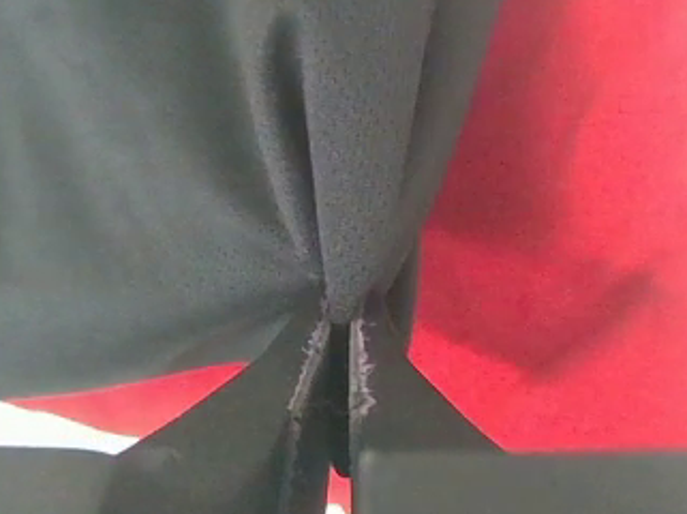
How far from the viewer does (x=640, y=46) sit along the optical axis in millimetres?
183

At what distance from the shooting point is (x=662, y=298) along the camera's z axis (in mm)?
178

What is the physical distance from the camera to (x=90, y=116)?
0.201m

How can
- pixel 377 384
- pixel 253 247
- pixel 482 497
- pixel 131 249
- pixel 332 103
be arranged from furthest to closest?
1. pixel 131 249
2. pixel 253 247
3. pixel 332 103
4. pixel 377 384
5. pixel 482 497

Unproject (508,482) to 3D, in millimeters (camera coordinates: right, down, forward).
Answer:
(7, 9, 34)

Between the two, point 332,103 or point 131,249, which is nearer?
point 332,103

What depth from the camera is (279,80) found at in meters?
0.157

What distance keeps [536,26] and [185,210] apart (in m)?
0.089

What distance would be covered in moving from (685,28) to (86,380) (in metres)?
0.163

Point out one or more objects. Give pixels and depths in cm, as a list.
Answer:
- red shirt (679,110): 18.0 cm
- black shirt (101,46): 19.8 cm

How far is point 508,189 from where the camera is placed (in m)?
0.188

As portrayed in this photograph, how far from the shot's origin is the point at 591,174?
0.185 meters

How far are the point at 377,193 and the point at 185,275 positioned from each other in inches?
2.18

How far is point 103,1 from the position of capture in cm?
20.0

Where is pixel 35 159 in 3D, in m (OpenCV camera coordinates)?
(-0.077, -0.025, 0.213)

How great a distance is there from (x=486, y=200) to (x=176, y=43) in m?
0.079

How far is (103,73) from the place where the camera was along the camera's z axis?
198 millimetres

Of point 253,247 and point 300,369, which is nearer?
point 300,369
